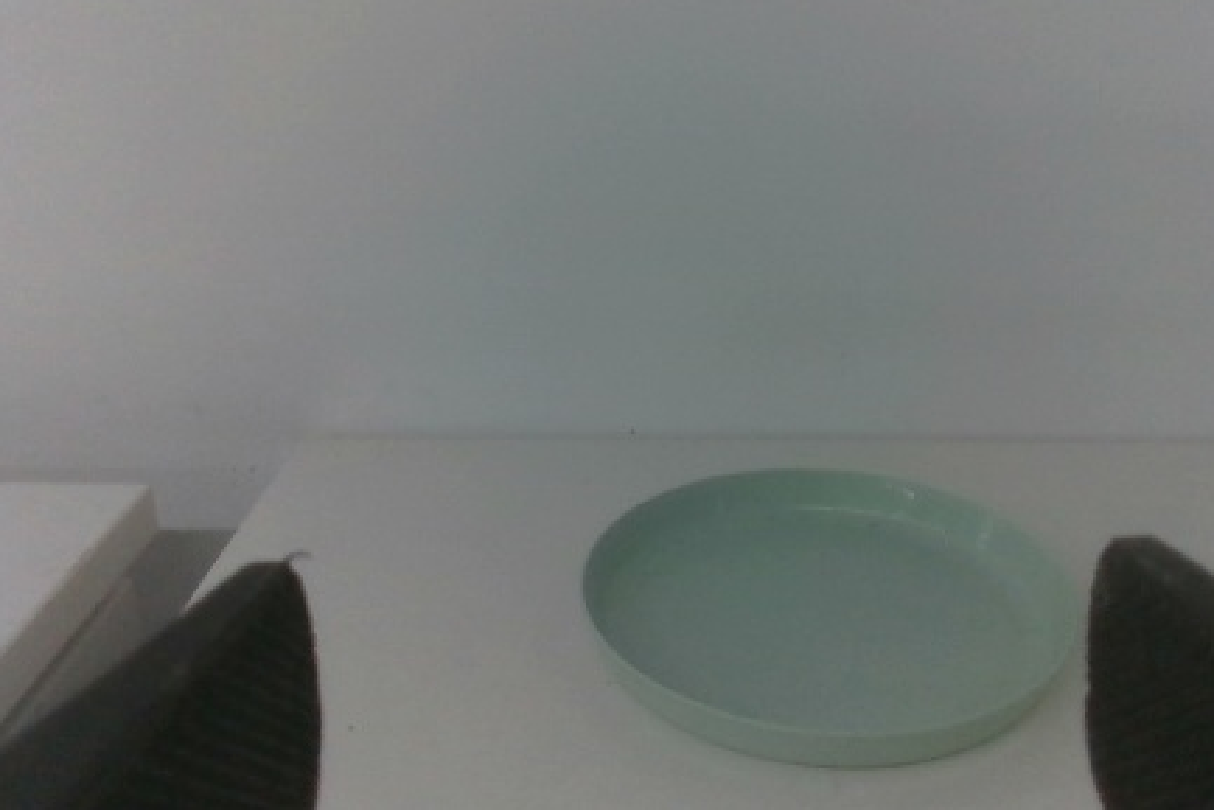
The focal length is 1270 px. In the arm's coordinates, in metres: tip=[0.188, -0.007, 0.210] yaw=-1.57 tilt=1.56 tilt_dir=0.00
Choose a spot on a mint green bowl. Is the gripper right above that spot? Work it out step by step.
Mint green bowl: pixel (834, 612)
Spot straight below the gripper: below the picture
Gap right in the picture ≈ 0.070 m
Gap up in the picture ≈ 0.325 m
Picture right, in the arm's axes = (cos(yaw), sin(yaw)) = (cos(-1.57), sin(-1.57)) = (0.001, -1.000)
Picture up, in the arm's axes = (-sin(yaw), cos(yaw)) = (1.000, 0.001)
Move = gap right × picture right + gap up × picture up = 0.070 × (0.001, -1.000) + 0.325 × (1.000, 0.001) = (0.325, -0.070) m
New position = tip + move = (0.188, -0.007) + (0.325, -0.070) = (0.513, -0.077) m
Distance to move = √(0.325² + (-0.070)²) = 0.332 m
Lined up (within 0.02 m)? 0.332 ≥ 0.02, so no
